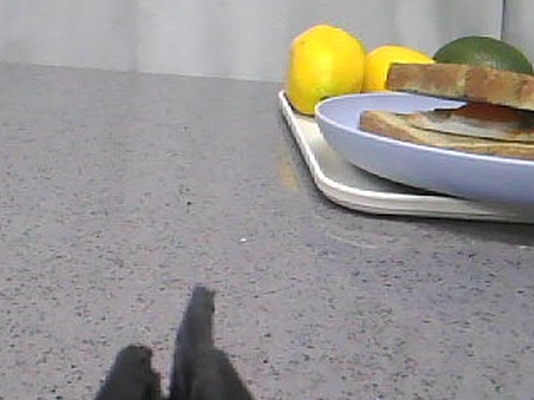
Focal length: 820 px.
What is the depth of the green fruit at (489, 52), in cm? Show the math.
Actual size ~ 6.4 cm
Opposite edges: (442, 46), (526, 57)
Size in pixels = sqrt((526 - 442)**2 + (57 - 46)**2) = 85 px
Distance from the camera = focal length * actual size / size in pixels = 820 * 6.4 / 85 = 61.7 cm
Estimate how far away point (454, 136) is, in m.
0.50
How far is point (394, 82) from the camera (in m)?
0.53
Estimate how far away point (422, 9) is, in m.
0.76
